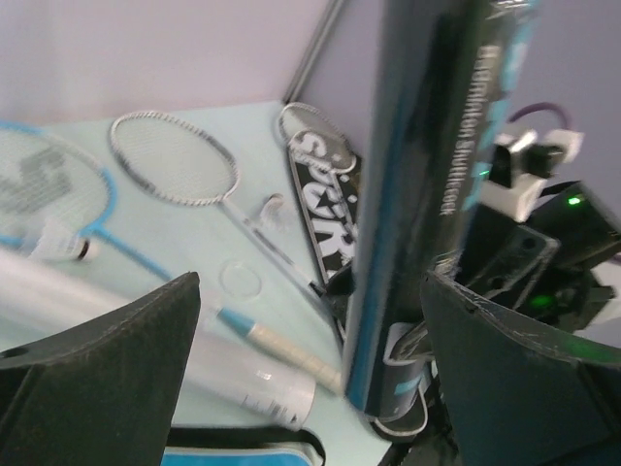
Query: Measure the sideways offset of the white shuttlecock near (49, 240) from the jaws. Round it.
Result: Left: 0.30 m.
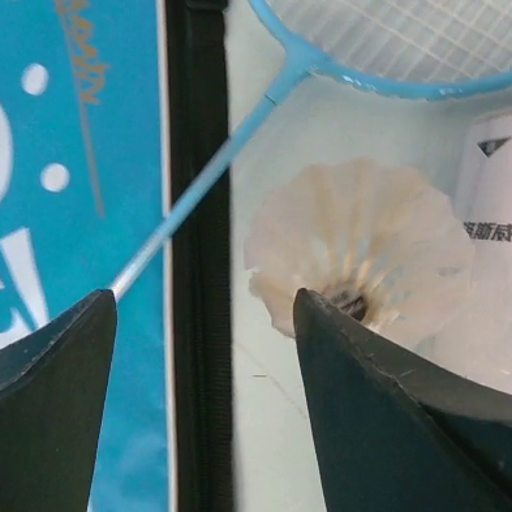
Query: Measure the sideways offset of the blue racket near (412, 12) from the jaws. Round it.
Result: Right: 0.09 m.
